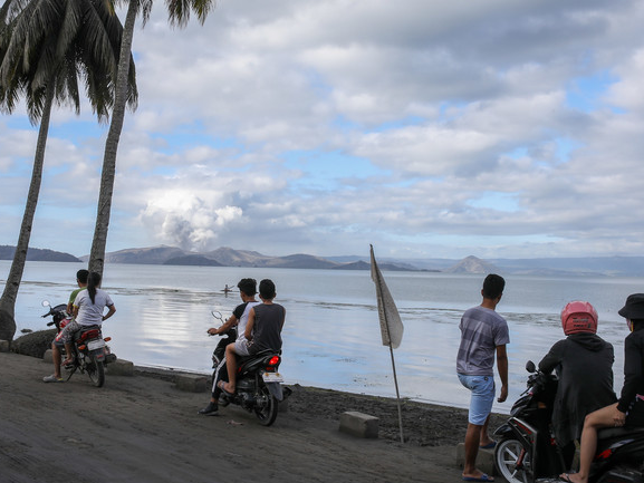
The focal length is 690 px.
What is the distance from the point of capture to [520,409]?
227 inches

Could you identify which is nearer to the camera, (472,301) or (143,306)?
(143,306)

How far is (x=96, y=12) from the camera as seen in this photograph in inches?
750

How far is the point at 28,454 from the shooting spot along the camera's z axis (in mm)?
5971

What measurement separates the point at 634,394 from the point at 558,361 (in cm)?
60

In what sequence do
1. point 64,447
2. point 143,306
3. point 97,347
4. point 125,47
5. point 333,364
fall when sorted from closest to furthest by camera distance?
point 64,447 → point 97,347 → point 125,47 → point 333,364 → point 143,306

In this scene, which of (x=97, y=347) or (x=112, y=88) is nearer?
(x=97, y=347)

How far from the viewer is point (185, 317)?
36.0 meters

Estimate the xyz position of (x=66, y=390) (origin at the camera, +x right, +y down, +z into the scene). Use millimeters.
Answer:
(-3654, 2133, 9680)

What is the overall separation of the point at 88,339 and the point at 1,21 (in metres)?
14.0

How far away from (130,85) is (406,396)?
12.3 m

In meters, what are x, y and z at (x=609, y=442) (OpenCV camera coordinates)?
(2.01, 1.41, 5.03)

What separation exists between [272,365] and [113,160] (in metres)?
8.94

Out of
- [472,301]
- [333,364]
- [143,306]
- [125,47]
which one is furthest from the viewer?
[472,301]

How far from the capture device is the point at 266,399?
8369 millimetres

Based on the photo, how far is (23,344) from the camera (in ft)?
47.5

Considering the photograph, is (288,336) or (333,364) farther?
(288,336)

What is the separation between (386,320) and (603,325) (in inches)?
1211

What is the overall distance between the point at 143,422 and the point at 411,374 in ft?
35.6

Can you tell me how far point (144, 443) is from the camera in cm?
679

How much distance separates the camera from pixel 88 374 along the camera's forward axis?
1070 centimetres

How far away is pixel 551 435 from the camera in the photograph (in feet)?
18.5

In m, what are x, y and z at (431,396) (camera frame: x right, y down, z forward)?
(2.22, 3.17, 14.42)
